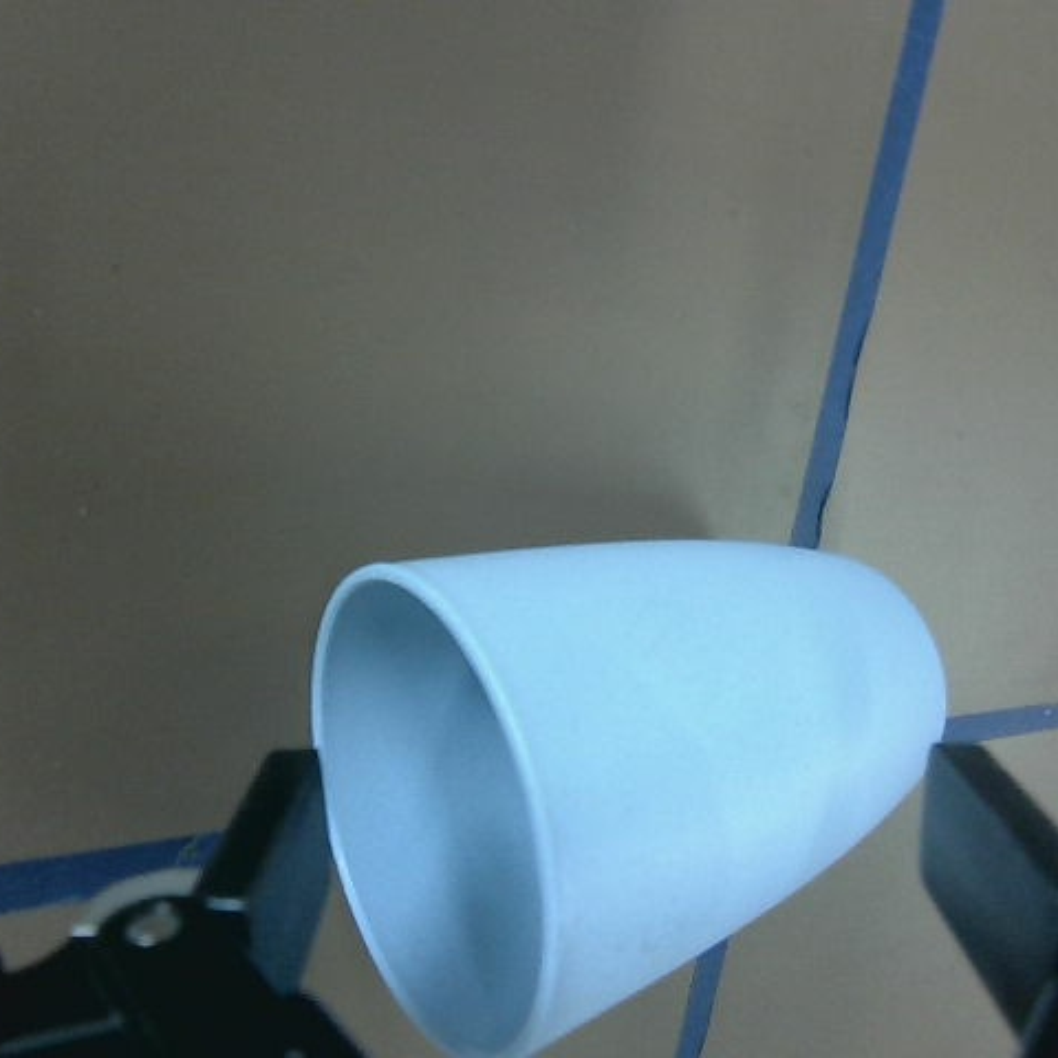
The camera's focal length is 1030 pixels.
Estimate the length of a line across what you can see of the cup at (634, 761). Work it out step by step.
True size ≈ 6.9 cm
Opposite edges: (613, 545), (656, 979)
Size in pixels = √((656 - 613)² + (979 - 545)²) = 436 px
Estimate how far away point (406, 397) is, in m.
0.192
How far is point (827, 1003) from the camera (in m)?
0.319
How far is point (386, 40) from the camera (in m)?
0.172
